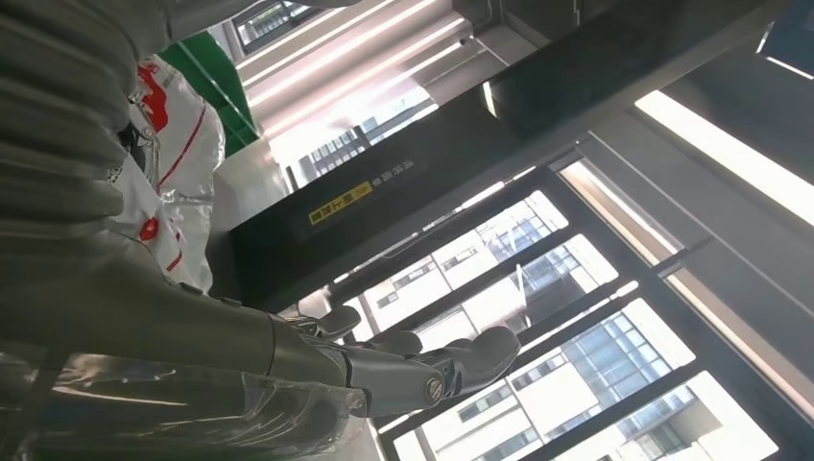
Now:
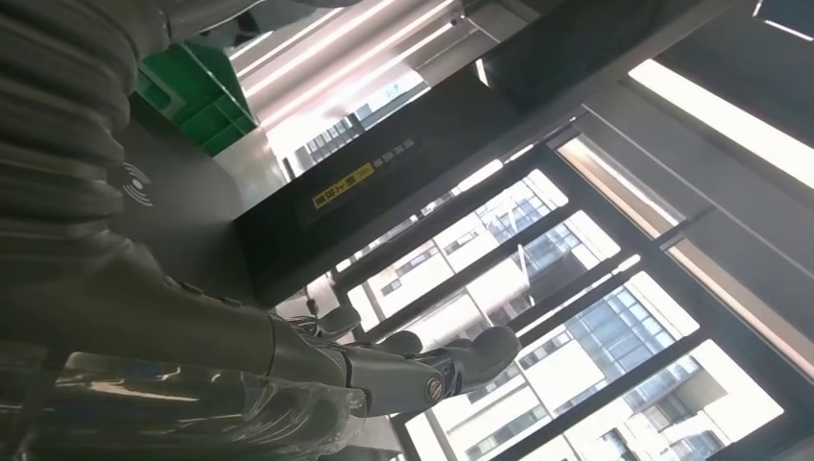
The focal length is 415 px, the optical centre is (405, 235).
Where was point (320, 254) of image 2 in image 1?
[316, 267]
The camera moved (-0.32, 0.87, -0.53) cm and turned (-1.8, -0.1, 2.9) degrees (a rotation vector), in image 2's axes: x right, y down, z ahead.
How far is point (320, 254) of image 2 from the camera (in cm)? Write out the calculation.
Match in image 1: (316, 267)
Lens distortion: small
Corrected for the turn = (316, 267) rotated by (1.8, 0.1, -2.9) degrees = (318, 258)
Parallax in y = 258 - 254 = 4 px, too small to triangulate
Depth ≈ 48.6 cm
